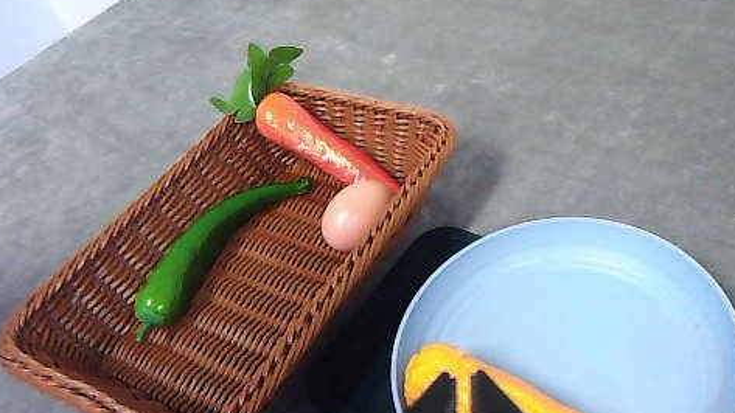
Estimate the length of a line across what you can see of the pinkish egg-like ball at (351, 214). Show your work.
Physical size ≈ 5.6 cm
Edges: (328, 244), (379, 182)
Size in the image = √((379 − 328)² + (244 − 182)²) = 80 px
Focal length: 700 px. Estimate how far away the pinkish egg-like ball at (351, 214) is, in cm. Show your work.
Distance from the camera = focal length × physical size ÷ size in the image = 700 × 5.6 ÷ 80 = 49.0 cm
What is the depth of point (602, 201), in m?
0.519
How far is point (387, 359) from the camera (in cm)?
44.6
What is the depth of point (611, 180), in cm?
53.2
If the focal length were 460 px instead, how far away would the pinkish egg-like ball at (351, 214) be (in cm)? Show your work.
Distance from the camera = focal length × physical size ÷ size in the image = 460 × 5.6 ÷ 80 = 32.2 cm
